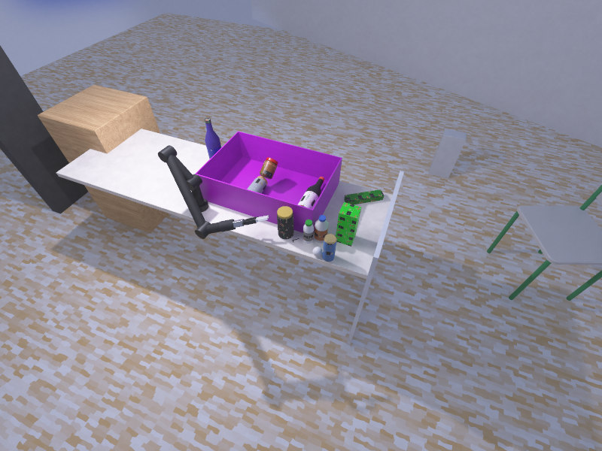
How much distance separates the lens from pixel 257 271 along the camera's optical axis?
2.204 meters

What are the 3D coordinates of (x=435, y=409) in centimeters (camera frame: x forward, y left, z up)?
(165.2, -70.2, -96.2)

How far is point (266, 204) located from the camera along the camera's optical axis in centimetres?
143.5

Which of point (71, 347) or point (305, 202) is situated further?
point (71, 347)

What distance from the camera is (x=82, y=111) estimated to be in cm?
189.0

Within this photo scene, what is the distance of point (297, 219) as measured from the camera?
142.5cm

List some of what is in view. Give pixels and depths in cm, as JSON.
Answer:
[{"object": "jar", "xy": [269, 168], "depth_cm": 157.9}, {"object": "can", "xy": [329, 247], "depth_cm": 129.1}, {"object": "box", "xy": [348, 223], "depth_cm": 132.8}]

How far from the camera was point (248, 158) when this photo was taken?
184.2 cm

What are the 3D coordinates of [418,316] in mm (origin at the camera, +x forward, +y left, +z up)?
(1991, -738, -576)

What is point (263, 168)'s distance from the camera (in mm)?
1583

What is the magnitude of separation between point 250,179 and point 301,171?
281mm

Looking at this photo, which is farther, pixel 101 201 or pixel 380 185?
pixel 380 185

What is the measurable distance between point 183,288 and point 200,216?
0.952 metres

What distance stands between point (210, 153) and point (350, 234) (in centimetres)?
87.2

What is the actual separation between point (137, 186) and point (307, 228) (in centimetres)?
97.6

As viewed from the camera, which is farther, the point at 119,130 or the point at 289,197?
the point at 119,130

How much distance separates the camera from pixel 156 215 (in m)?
2.422

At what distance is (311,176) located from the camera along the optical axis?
1744mm
